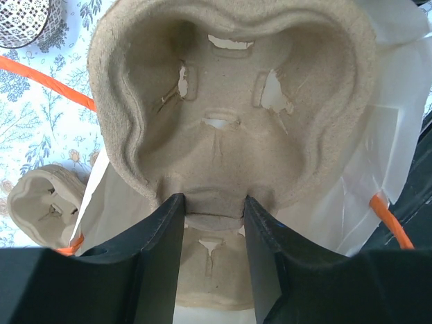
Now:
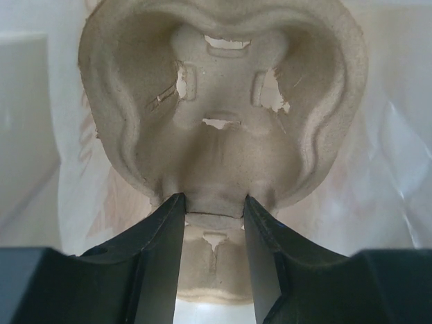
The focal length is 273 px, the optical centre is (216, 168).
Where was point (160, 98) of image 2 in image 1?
moved
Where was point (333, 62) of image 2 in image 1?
moved
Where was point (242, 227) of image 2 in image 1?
moved
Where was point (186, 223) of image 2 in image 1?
moved
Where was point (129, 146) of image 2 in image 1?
moved
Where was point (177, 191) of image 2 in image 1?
moved
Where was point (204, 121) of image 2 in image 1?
moved
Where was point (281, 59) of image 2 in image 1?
moved
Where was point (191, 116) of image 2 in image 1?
moved
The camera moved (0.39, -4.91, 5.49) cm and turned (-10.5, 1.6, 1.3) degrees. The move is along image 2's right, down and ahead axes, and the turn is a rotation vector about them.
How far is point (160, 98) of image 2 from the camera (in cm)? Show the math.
Same point in image 1: it moved, so can't triangulate
Depth ≈ 13.9 cm
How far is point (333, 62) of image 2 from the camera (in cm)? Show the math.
Same point in image 1: it moved, so can't triangulate
Depth ≈ 10.9 cm
